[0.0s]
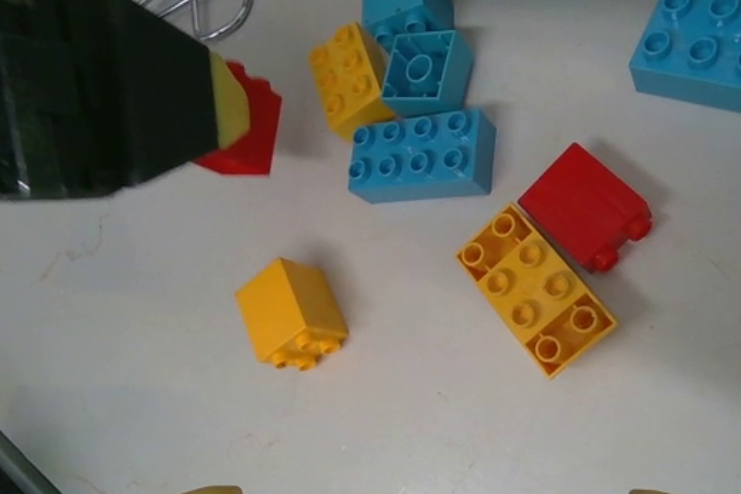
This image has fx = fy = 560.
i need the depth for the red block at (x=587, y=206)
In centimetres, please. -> 20.7 centimeters.
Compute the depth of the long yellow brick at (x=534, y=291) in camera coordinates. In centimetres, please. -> Roughly 20.8 centimeters.
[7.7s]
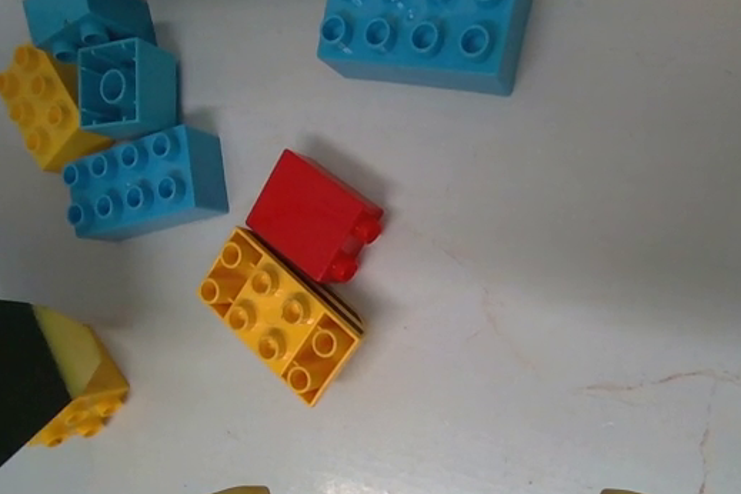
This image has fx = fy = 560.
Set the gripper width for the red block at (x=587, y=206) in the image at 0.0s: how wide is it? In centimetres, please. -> Looks like 4.0 centimeters.
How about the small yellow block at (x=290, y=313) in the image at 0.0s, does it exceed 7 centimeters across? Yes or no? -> No.
